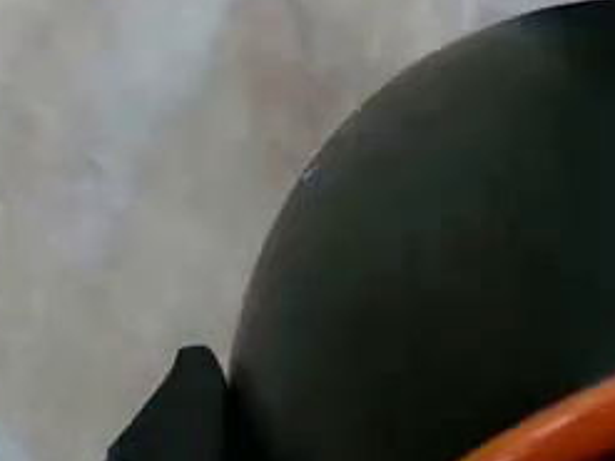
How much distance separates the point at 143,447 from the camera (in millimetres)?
74

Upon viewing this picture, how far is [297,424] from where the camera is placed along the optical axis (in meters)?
0.075

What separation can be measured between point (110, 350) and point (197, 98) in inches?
3.26

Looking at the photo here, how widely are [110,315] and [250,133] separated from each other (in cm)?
7.1

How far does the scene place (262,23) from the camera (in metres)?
0.264

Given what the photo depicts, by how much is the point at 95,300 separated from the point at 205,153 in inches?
2.22

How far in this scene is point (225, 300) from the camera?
23.4 centimetres

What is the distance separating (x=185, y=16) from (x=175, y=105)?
32mm

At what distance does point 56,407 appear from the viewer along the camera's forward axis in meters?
0.213

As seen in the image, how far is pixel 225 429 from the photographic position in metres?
0.082

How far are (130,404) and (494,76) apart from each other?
0.161 meters

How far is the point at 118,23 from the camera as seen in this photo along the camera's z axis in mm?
251

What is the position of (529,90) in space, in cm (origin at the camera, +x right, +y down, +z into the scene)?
(2.1, -1.3, 8.2)

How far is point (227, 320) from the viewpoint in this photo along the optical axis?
232 mm

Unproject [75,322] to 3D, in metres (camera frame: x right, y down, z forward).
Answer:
(-0.066, 0.026, 0.221)

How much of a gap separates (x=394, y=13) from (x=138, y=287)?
127 mm

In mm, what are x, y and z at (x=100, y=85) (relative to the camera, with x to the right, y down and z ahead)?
(-64, -45, 243)

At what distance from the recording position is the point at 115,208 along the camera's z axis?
233mm
